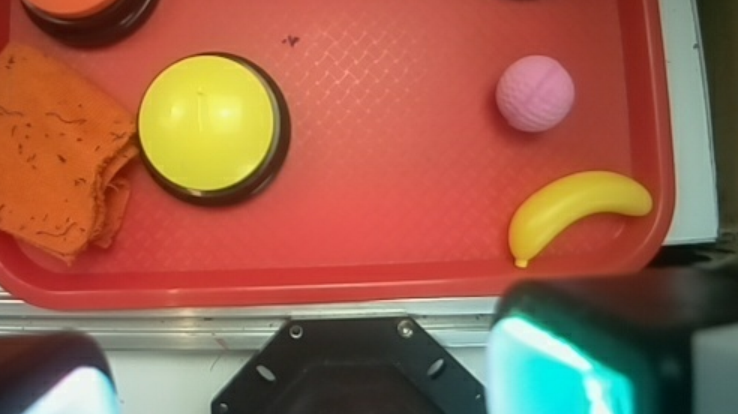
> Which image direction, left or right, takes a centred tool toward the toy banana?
right
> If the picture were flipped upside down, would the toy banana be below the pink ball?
no
